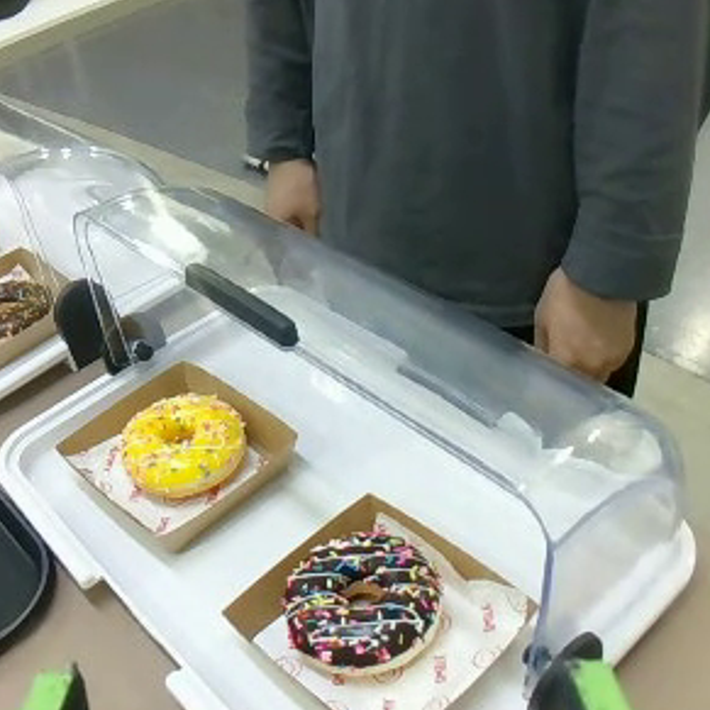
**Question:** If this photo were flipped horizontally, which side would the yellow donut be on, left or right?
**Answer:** right

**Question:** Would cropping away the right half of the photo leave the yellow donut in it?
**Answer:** yes

